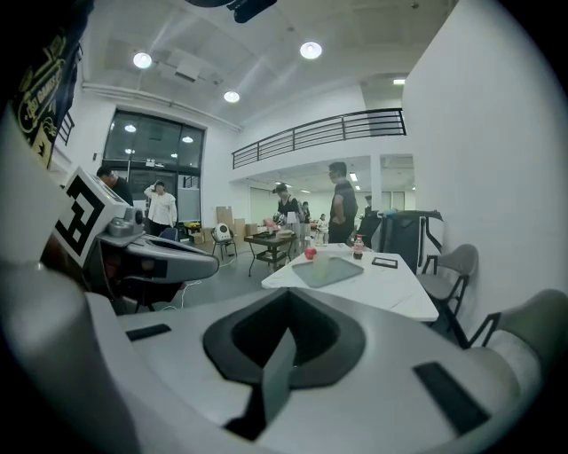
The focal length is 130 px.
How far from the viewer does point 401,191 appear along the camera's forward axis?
5624 millimetres

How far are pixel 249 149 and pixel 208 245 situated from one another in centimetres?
400.2

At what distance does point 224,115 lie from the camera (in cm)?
433.8

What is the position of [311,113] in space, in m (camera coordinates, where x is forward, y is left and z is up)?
(3.402, -0.734, 3.445)

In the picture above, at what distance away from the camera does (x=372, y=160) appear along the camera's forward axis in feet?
8.360

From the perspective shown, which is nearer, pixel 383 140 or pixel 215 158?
pixel 383 140

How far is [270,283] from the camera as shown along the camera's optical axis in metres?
0.563

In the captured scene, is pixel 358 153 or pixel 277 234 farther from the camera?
pixel 358 153

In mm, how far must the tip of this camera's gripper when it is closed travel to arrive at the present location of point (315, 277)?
552

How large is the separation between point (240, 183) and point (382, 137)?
227.58 inches

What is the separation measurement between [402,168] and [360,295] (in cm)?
458.1

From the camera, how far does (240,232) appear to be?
6.330 m

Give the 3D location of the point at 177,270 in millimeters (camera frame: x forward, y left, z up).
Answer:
(113, 115, -48)

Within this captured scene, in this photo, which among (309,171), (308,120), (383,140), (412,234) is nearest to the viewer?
(412,234)

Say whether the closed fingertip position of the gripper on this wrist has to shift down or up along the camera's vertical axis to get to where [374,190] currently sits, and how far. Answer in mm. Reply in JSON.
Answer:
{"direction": "up", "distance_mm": 814}

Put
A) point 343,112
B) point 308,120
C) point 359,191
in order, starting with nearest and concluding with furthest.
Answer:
point 343,112
point 308,120
point 359,191

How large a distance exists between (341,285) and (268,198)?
7654 millimetres

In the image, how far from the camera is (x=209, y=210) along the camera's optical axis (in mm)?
5012

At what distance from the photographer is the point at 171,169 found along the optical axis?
3.875 metres

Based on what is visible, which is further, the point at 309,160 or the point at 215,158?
the point at 215,158

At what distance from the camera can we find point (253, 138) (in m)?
4.820

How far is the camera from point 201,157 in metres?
4.689

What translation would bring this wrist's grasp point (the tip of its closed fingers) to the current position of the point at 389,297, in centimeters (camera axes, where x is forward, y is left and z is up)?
(29.3, -39.3, -22.3)

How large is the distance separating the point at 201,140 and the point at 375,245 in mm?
6972

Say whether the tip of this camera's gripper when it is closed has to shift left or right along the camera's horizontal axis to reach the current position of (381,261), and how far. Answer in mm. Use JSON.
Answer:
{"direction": "right", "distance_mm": 582}

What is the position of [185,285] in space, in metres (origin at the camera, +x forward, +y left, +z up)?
(1.667, 1.546, -0.923)

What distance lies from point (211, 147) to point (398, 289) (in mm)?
6553
